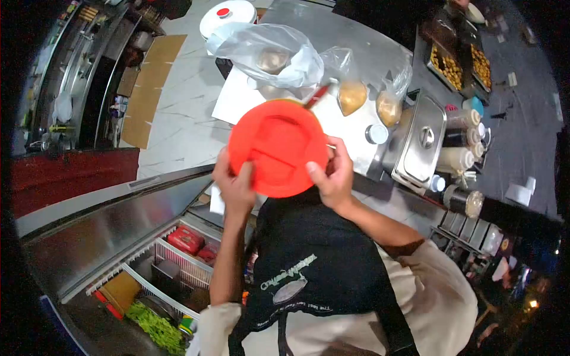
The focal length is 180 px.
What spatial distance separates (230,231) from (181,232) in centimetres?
103.4

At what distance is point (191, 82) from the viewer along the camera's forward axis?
1.31 metres

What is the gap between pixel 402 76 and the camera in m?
0.48

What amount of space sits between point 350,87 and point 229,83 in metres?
0.45

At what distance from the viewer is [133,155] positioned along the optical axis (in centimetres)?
135.2

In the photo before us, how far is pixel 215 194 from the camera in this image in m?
0.38

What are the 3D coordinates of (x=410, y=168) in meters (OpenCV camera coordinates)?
(0.376, -0.016, 0.493)

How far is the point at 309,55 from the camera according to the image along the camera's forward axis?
0.44 m

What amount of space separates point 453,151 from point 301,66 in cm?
58.4

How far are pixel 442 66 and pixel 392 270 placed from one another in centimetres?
98.6

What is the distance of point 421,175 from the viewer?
0.50m

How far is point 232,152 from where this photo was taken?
11.48 inches

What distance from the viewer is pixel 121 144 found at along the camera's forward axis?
4.208 ft

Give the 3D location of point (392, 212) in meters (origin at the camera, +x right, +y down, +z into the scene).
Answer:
(0.988, 0.387, 1.584)

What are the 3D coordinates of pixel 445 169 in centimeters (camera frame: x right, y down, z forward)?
(62.9, -1.7, 55.1)

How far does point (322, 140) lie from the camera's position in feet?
0.93

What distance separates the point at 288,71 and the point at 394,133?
1.442 ft
